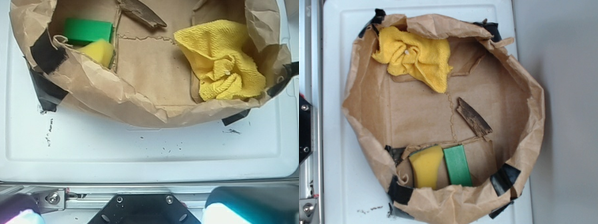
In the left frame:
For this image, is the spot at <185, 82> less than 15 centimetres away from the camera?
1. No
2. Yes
1. No
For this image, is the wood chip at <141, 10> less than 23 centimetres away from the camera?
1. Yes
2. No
2. No
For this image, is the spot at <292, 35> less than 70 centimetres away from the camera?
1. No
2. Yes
2. Yes
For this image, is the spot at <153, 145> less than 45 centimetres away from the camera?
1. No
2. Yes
2. Yes
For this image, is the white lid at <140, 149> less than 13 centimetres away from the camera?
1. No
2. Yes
1. No
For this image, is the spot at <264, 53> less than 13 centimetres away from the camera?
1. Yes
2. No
2. No
